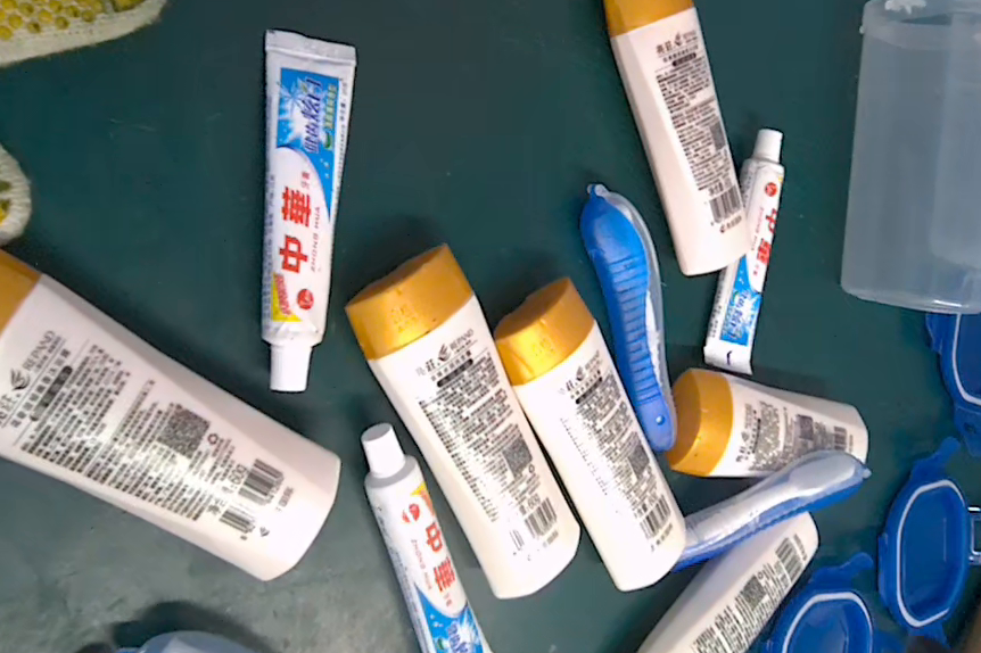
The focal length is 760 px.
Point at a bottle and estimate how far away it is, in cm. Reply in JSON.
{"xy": [558, 364], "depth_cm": 27.4}
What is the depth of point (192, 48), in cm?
23.2
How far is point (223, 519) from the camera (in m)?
0.222
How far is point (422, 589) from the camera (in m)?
0.266
